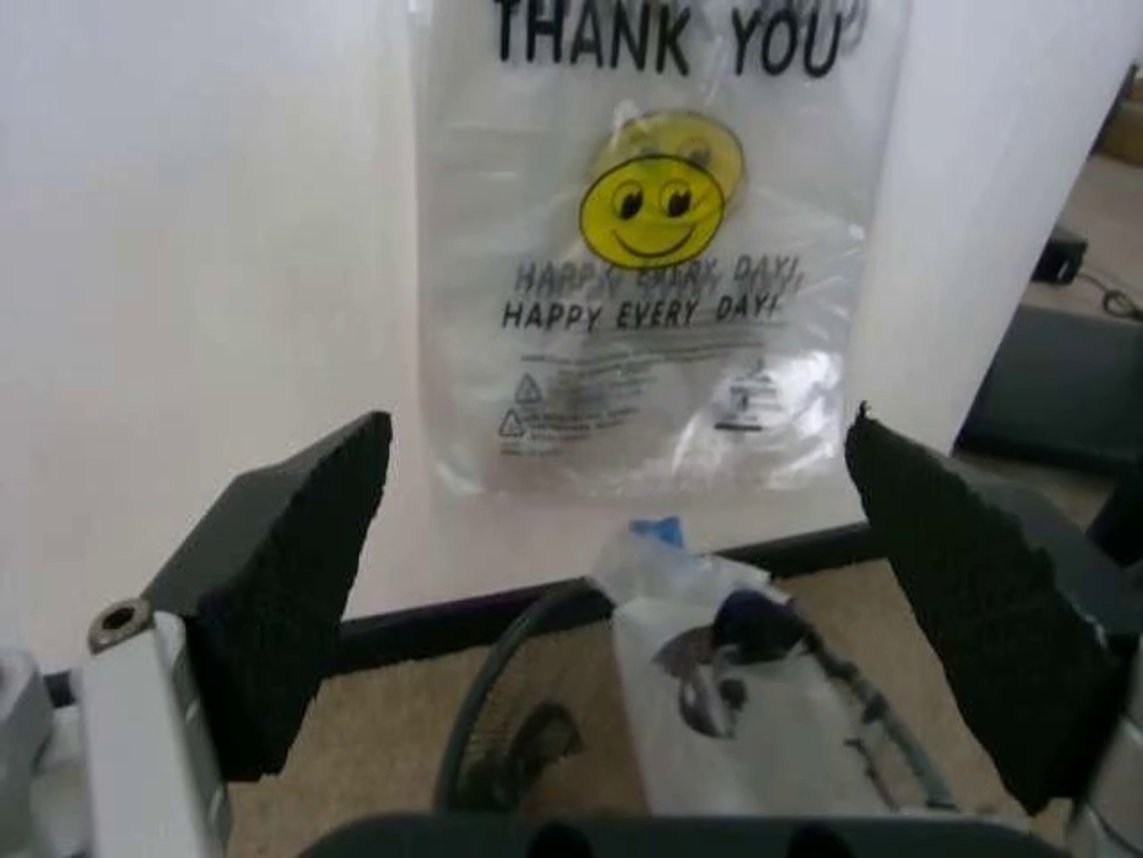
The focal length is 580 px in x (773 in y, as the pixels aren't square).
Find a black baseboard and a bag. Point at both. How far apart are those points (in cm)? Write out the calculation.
Black baseboard: pixel (438, 630), depth ≈ 57.0 cm
Bag: pixel (649, 170), depth ≈ 38.9 cm
Difference across the image ≈ 33.1 cm
Depth difference = 57.0 - 38.9 = 18.1 cm
Distance = √(difference across the image² + depth difference²) = √(33.1² + 18.1²) = 37.7 cm
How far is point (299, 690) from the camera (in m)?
0.091
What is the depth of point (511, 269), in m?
0.398
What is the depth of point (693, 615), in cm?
26.1
